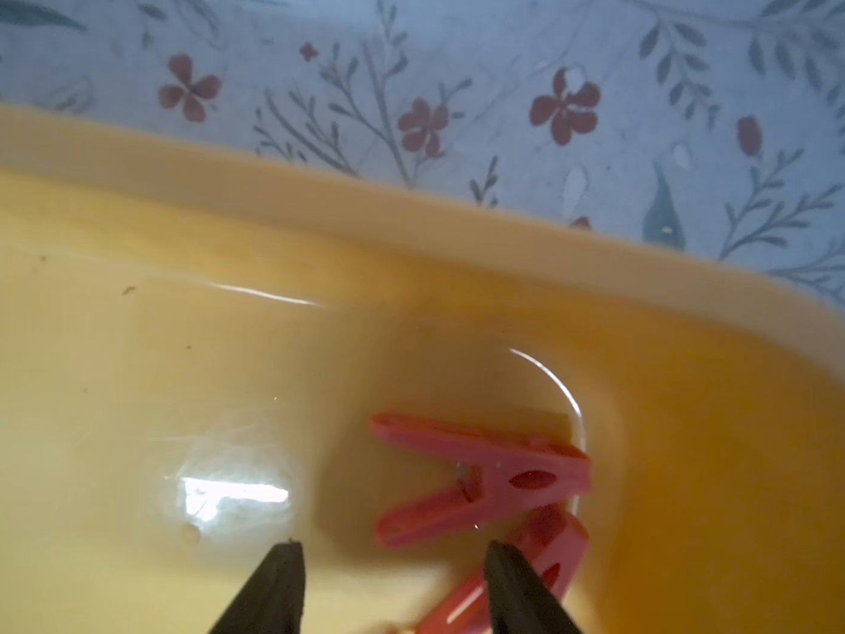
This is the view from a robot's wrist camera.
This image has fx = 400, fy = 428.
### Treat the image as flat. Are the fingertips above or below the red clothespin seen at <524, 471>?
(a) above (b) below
b

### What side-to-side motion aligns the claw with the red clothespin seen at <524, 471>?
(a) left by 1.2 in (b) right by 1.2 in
b

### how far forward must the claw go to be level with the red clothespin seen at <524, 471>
0.5 in

